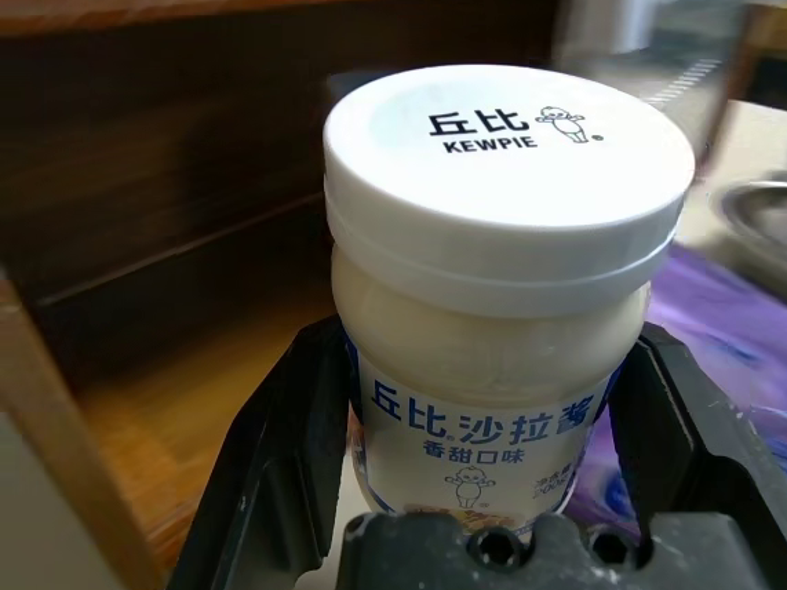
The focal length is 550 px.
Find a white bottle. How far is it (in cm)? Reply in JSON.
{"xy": [503, 199], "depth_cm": 6.1}
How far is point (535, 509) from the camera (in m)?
0.100
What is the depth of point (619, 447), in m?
0.098
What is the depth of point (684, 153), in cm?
7.3
